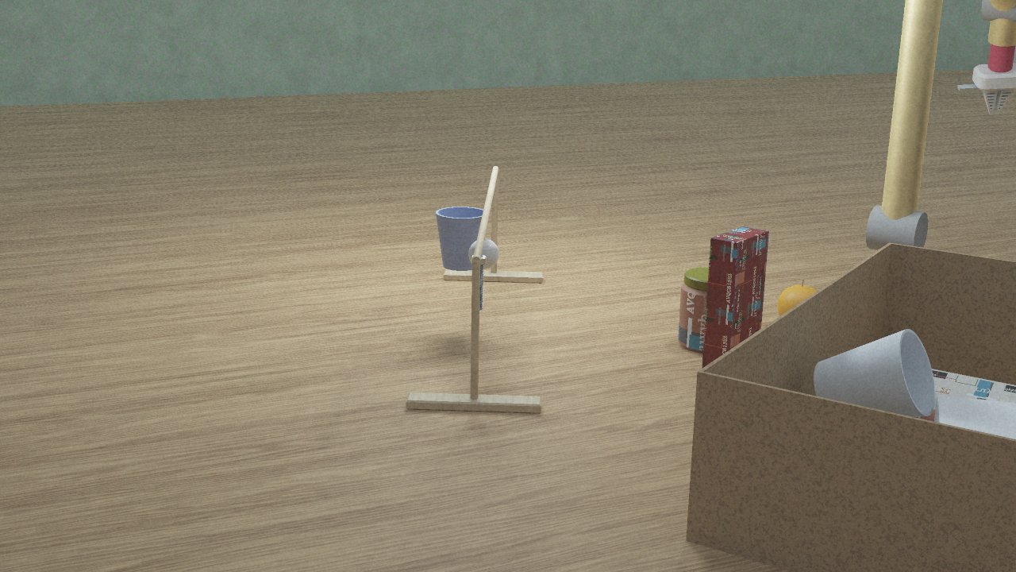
If I drew a straight line from the point at column 950, row 310 to the cup at pixel column 881, row 376, how long would it be? Tell me briefly. Best guess: 0.38 meters.
The cup at pixel column 881, row 376 — depth? Tell me briefly. 1.30 meters, roughly.
Checking: how far is the box at pixel column 734, row 289 from my camera right now? Tell me briefly. It's 1.58 meters away.
